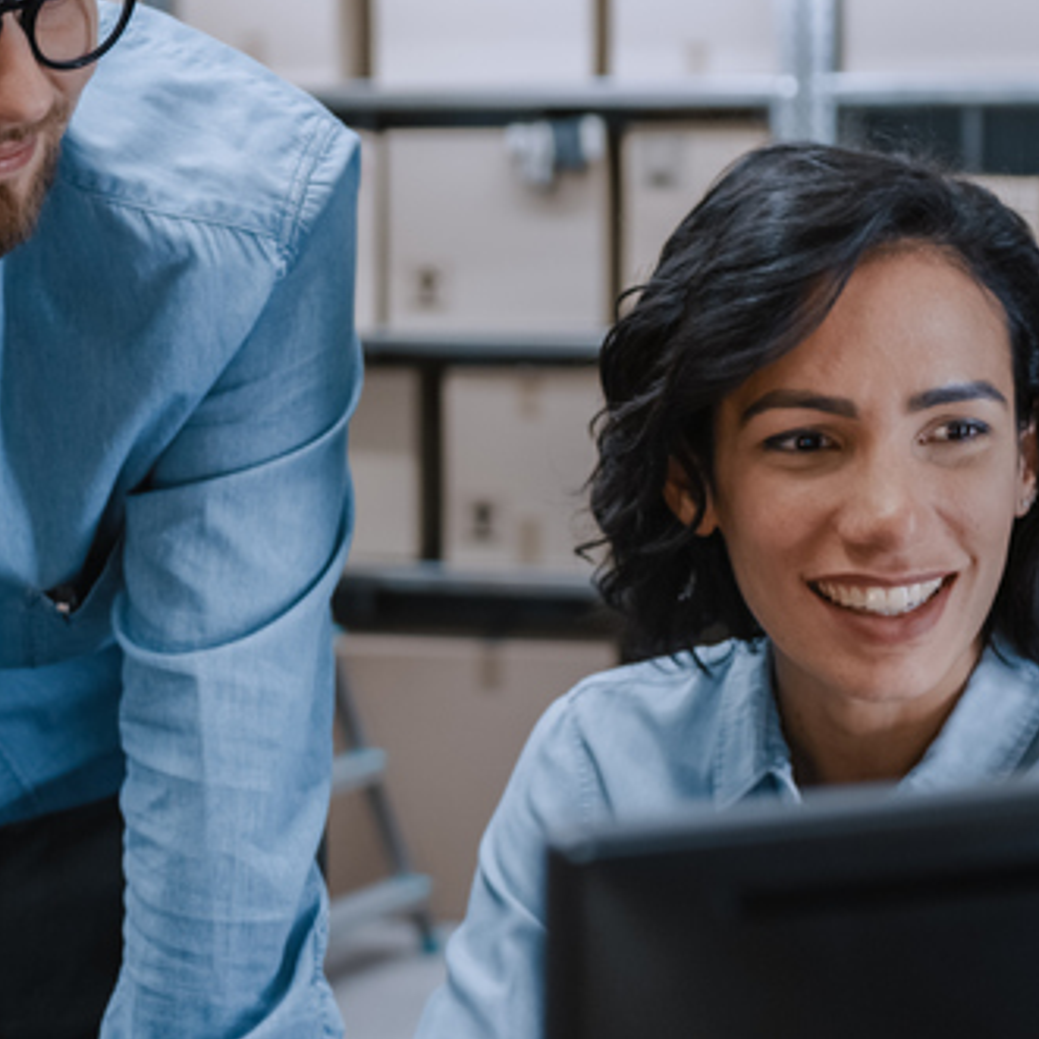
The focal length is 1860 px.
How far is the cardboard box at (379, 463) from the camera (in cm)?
317.6
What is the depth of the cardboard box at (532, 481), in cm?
312.7
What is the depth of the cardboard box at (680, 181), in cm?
301.4
